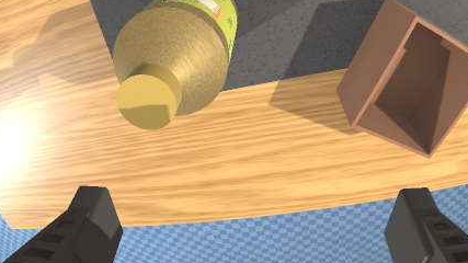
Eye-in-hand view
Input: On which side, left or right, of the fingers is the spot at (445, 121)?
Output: Pretty sure it's right.
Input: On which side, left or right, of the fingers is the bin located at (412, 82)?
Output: Pretty sure it's right.
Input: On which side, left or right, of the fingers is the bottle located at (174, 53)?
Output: Pretty sure it's left.
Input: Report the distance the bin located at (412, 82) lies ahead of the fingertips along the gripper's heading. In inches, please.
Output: Approx. 8.7 inches.
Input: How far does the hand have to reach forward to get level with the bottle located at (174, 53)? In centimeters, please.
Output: 9.9 centimeters more.
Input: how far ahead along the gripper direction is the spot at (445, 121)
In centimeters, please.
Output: The spot at (445, 121) is 17.0 centimeters ahead.
